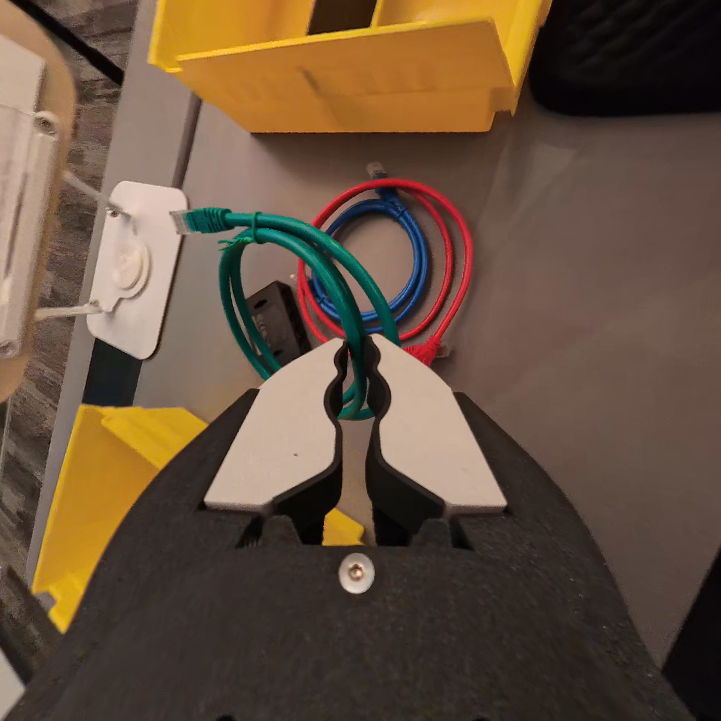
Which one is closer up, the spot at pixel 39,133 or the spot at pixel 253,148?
The spot at pixel 39,133
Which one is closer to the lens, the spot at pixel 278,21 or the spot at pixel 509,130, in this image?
The spot at pixel 509,130
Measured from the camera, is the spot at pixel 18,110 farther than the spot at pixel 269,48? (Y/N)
Y
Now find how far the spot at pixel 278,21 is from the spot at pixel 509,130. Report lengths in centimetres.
29.3 centimeters
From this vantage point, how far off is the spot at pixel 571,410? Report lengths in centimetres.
22.3 centimeters
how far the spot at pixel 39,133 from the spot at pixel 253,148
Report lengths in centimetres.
17.9 centimeters
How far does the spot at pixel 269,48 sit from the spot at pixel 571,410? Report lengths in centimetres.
33.4 centimeters
